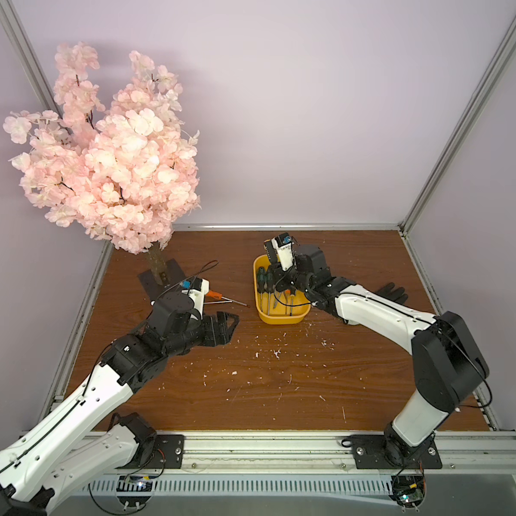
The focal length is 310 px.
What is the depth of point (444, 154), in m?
0.990
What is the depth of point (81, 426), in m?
0.442
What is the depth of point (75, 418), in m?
0.444
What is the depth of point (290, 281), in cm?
77.7
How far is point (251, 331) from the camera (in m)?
0.956
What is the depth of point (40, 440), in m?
0.422
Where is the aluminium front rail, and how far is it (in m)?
(456, 453), 0.759 m
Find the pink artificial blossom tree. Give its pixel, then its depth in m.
(121, 171), 0.591 m
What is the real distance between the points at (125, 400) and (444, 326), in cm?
52.0
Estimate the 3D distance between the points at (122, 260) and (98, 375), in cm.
71.9
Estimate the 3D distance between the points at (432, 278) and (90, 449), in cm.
114.4
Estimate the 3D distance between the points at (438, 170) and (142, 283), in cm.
105.9
